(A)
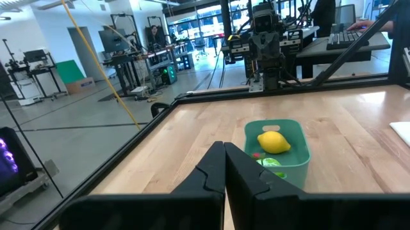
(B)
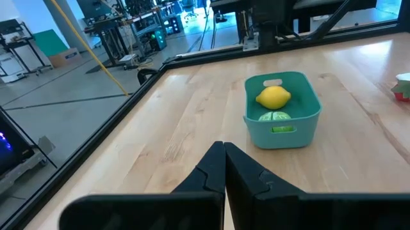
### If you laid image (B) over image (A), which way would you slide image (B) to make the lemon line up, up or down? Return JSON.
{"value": "down"}

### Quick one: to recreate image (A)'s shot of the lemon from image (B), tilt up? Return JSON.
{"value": "yes"}

